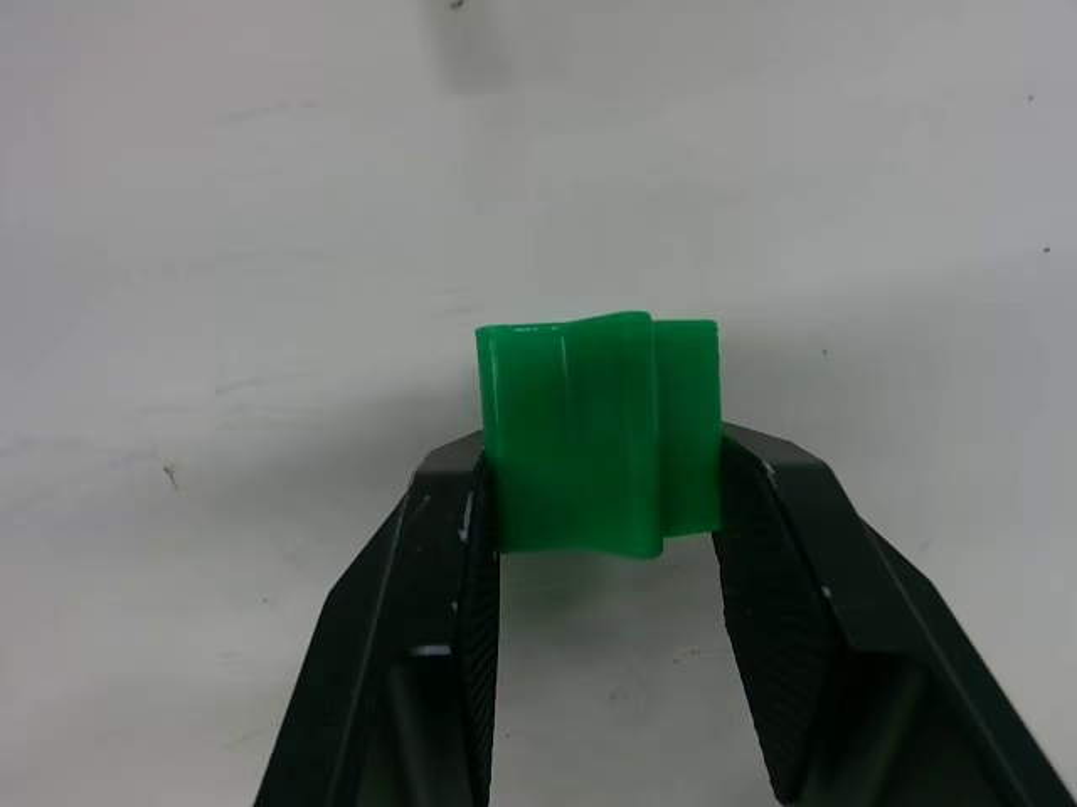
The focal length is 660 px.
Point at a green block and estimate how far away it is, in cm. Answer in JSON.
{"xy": [603, 404], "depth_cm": 8.1}
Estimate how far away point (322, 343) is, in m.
0.10
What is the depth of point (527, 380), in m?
0.08
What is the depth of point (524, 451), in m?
0.08
